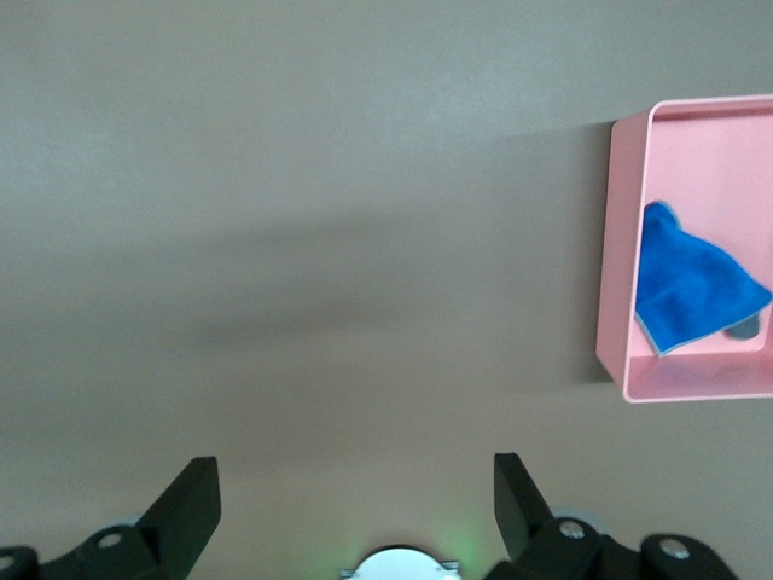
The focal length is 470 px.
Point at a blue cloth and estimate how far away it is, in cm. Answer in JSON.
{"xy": [689, 284], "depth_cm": 56.5}
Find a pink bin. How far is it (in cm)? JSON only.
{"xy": [620, 242], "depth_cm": 52.6}
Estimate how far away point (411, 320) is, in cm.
61.2
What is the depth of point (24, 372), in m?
0.643
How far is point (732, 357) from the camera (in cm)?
60.8
